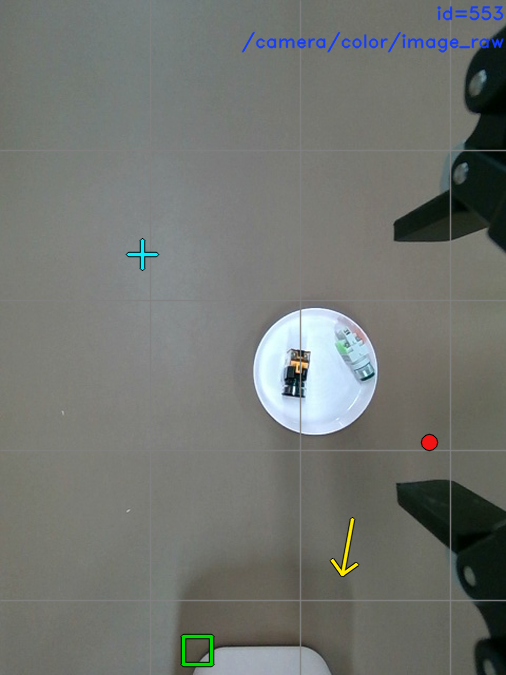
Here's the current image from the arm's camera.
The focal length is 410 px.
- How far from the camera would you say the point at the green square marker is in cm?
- I'd estimate 58 cm.
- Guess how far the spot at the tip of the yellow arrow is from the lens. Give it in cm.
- Roughly 61 cm from the viewpoint.
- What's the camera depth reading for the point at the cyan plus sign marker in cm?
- That's 59 cm.
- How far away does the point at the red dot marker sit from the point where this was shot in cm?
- About 63 cm.
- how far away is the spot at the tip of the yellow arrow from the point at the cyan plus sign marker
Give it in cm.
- About 56 cm apart.
